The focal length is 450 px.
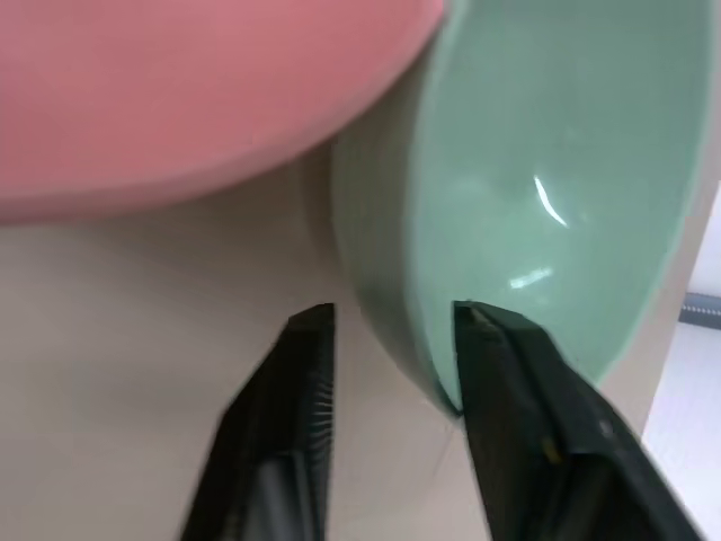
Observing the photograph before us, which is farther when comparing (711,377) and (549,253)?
(711,377)

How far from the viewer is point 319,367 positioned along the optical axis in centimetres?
7.2

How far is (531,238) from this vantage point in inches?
6.37

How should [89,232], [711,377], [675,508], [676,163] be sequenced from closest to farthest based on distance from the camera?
[675,508]
[89,232]
[676,163]
[711,377]

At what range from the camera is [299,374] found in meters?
0.069

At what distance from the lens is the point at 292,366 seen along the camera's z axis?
0.071 metres

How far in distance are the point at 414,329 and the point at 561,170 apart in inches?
4.34

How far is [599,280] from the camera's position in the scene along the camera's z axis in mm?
161

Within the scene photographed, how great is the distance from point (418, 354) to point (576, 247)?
10.7 centimetres

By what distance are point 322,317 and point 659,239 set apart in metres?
0.142

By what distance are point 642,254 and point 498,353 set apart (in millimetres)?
122

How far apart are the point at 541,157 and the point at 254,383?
13.4cm

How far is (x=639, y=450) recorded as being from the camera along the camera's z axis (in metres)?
0.061

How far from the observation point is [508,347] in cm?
7.3

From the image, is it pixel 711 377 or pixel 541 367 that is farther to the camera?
pixel 711 377

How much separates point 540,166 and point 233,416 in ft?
0.456

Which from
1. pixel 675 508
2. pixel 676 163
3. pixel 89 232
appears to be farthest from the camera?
pixel 676 163

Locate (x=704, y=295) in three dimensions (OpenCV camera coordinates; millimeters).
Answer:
(492, 36, 616)

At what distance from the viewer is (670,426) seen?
587 millimetres

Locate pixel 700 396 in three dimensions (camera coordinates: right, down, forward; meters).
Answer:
(0.459, 0.167, 0.583)

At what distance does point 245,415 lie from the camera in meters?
0.066

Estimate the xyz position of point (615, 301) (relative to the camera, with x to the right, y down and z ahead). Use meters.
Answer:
(0.094, 0.011, 0.158)

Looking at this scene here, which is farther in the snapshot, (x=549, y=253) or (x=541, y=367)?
(x=549, y=253)
